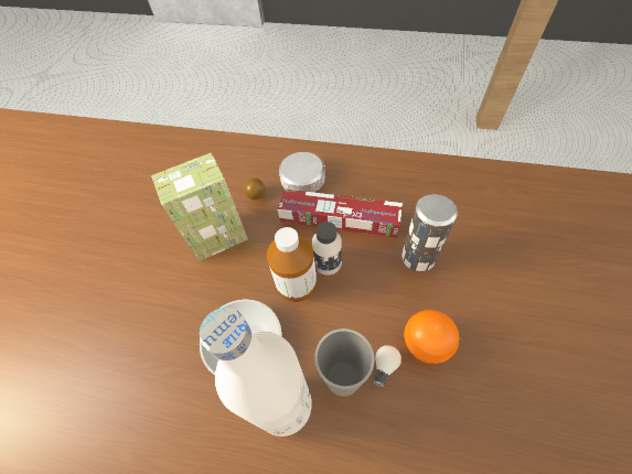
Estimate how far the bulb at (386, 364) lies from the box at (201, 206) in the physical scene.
approximately 33.4 cm
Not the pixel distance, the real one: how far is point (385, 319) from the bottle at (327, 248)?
approximately 13.7 cm
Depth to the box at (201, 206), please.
approximately 51.4 cm
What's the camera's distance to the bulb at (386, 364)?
approximately 47.3 cm
